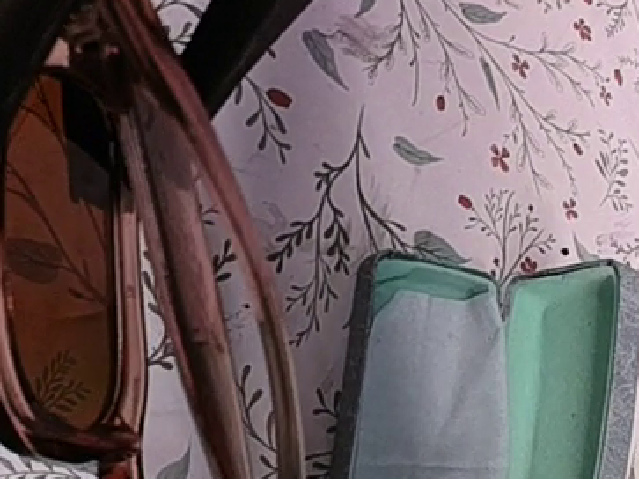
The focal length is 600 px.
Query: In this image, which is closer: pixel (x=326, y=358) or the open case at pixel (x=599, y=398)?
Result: Between pixel (x=326, y=358) and the open case at pixel (x=599, y=398), the one that comes first in depth is the open case at pixel (x=599, y=398).
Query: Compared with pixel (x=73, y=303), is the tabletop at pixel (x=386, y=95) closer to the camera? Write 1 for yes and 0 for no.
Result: 0
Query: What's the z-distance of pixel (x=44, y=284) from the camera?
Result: Pixel (x=44, y=284) sits 65 mm from the camera.
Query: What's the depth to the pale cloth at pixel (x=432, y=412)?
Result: Measured from the camera, the pale cloth at pixel (x=432, y=412) is 245 mm away.
